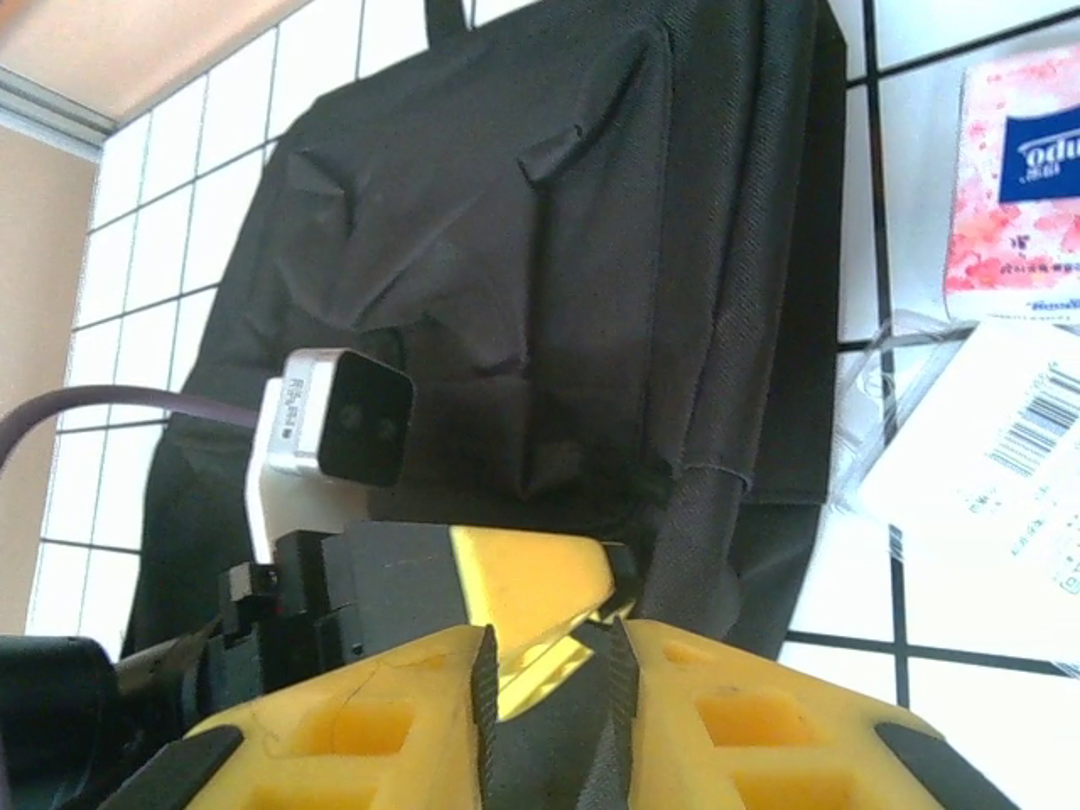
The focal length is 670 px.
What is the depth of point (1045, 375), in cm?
19.3
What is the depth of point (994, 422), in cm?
19.8
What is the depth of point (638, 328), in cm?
23.5
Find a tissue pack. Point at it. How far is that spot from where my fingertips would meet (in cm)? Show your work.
Where the fingertips would meet: pixel (554, 658), depth ≈ 9.3 cm
Tissue pack: pixel (1020, 184), depth ≈ 18.2 cm
Forward = object depth - fingertip depth = 18.2 - 9.3 = 8.9 cm
Right of the fingertips ≈ 13.0 cm
Down from the fingertips ≈ -9.7 cm
Total distance = sqrt(forward^2 + right^2 + down^2) = sqrt(8.9^2 + 13.0^2 + (-9.7)^2) = 18.5 cm
